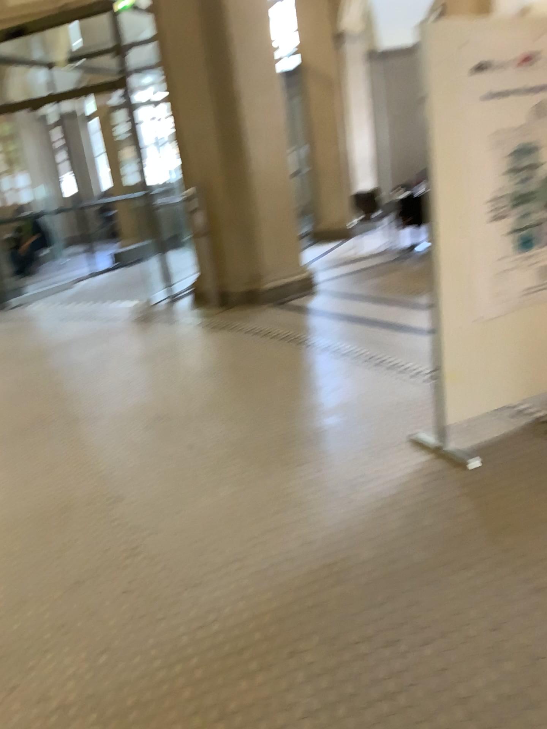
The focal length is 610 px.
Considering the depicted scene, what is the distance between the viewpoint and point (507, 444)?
303 centimetres

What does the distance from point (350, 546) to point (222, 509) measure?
67 centimetres

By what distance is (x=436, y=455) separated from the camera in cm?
301

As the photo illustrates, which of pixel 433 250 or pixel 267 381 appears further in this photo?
pixel 267 381

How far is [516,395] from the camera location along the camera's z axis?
10.5 feet

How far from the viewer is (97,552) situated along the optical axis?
261 cm

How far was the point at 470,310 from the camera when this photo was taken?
2887 mm

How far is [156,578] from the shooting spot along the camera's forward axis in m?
2.39

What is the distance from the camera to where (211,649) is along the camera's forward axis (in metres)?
2.01

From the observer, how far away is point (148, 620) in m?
2.17

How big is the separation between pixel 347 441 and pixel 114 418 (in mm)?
1666

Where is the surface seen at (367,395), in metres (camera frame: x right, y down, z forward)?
(0.59, 0.21, 3.85)

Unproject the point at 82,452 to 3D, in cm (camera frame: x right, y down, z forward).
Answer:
(-115, 54, 362)

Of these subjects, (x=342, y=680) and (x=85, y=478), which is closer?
(x=342, y=680)

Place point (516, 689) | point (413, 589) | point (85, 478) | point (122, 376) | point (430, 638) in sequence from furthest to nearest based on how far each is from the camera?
point (122, 376)
point (85, 478)
point (413, 589)
point (430, 638)
point (516, 689)

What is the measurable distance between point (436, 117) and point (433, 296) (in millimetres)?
780

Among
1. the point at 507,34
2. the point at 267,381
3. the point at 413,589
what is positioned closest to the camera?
the point at 413,589

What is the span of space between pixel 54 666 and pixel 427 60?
270 cm

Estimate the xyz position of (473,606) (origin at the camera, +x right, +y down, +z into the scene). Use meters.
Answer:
(0.66, 0.82, 2.02)

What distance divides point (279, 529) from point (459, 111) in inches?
77.0

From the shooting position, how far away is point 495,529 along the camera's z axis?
2.38m

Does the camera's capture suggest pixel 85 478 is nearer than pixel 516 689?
No

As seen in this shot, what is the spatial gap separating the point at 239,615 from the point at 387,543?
0.65 meters
